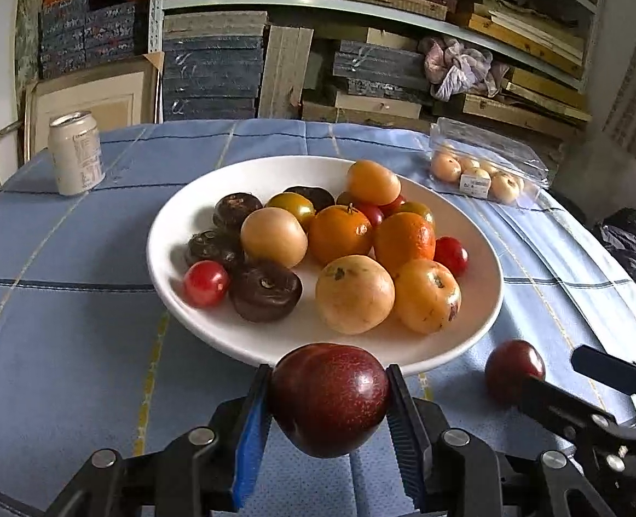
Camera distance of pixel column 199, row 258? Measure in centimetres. 20.6 cm
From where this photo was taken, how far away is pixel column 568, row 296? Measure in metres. 0.266 m
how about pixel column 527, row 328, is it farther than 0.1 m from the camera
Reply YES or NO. YES
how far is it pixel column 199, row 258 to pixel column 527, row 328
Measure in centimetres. 24.7 cm
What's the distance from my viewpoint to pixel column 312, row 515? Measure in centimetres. 11.9 cm
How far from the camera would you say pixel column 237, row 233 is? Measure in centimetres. 23.1 cm
